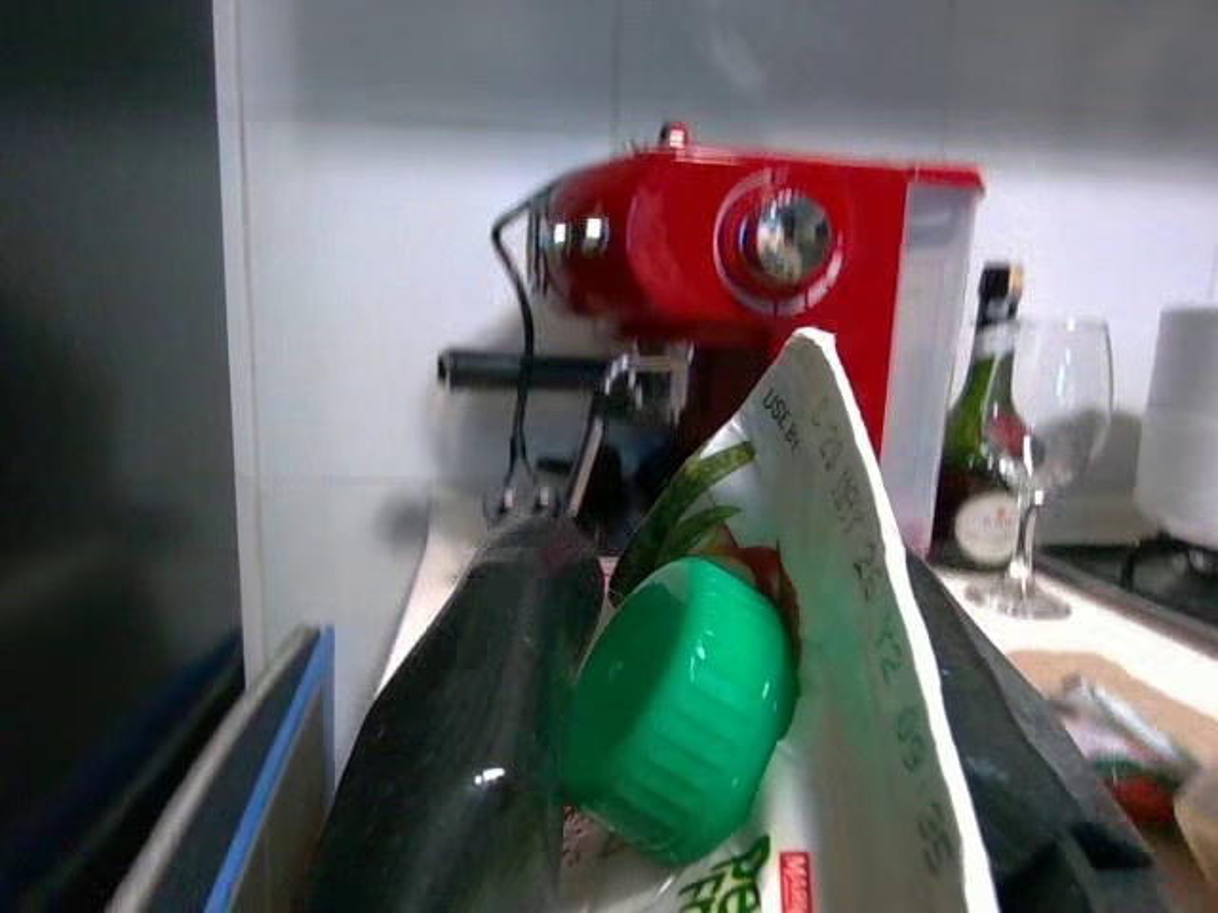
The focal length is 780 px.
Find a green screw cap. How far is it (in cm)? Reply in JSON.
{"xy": [680, 710], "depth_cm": 7.3}
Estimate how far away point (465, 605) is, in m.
0.074
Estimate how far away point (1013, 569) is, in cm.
54.0
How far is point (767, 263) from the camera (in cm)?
41.8
